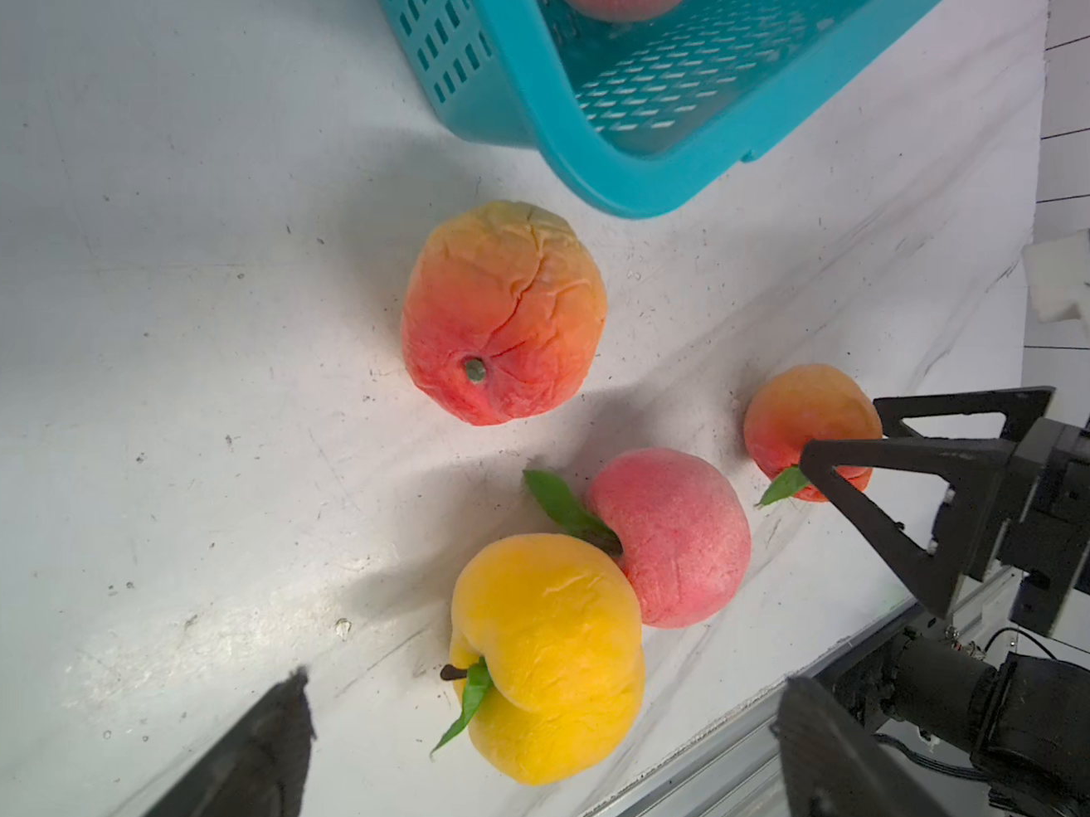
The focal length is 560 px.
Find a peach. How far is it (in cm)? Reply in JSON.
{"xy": [503, 317], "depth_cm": 16.4}
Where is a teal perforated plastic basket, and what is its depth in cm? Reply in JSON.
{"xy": [664, 99], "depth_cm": 17.6}
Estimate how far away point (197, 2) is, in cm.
16.8
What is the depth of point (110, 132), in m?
0.16
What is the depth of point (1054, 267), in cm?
21.2
